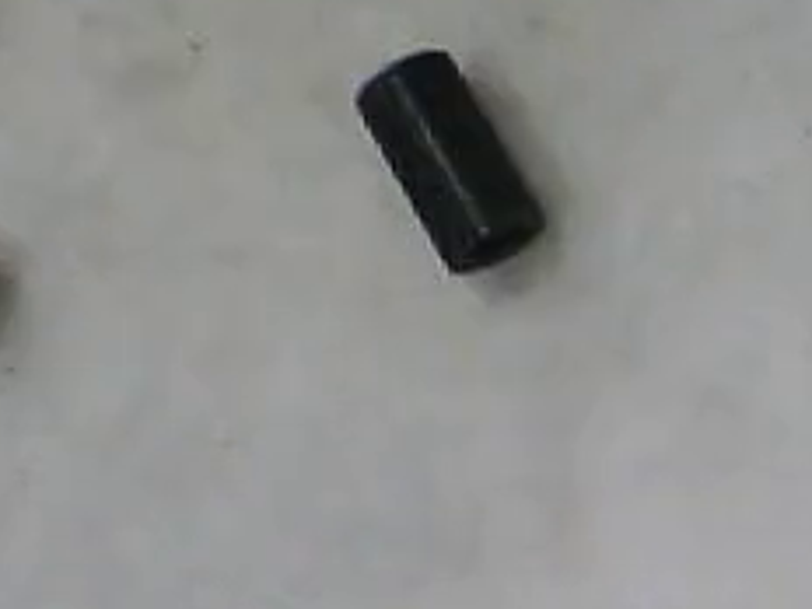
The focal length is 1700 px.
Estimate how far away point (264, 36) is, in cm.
27.6
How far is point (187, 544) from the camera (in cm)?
26.8
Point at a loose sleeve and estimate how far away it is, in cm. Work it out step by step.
Pixel: (453, 166)
Opposite edges: (394, 61), (508, 261)
Span in the image = √((508 − 394)² + (261 − 61)²) = 230 px
Real span ≈ 3.5 cm
Distance from the camera = focal length × real span ÷ span in the image = 1700 × 3.5 ÷ 230 = 25.9 cm
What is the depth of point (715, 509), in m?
0.252
